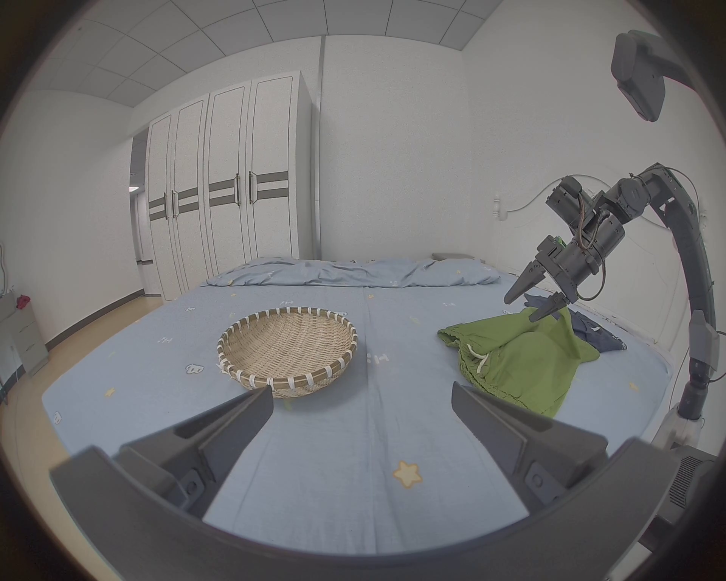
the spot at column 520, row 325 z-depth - 16.4 inches
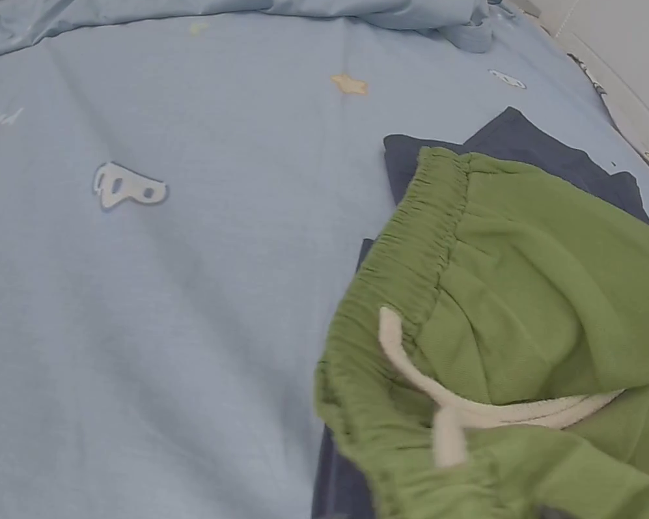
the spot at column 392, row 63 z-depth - 13.4 inches
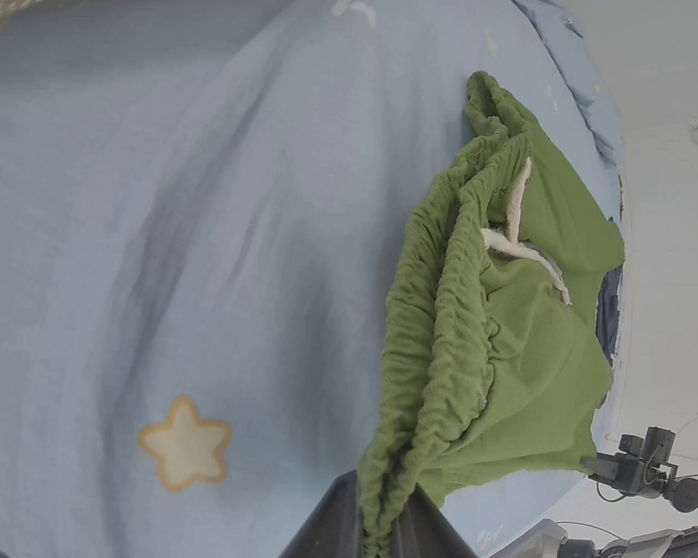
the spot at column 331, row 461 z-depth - 4.5 inches
